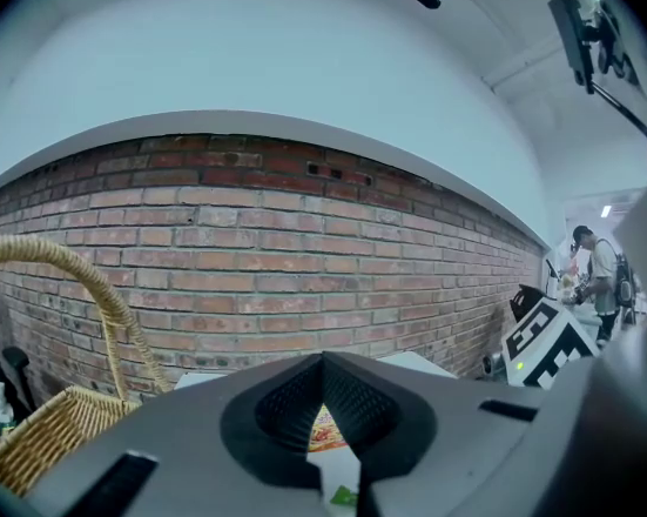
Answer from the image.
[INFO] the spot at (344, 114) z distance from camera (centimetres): 40.2
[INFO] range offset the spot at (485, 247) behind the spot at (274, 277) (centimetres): 36.2
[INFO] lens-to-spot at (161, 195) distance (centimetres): 38.3
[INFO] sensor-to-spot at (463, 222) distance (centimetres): 75.8
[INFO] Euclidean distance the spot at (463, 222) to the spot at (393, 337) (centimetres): 66.8
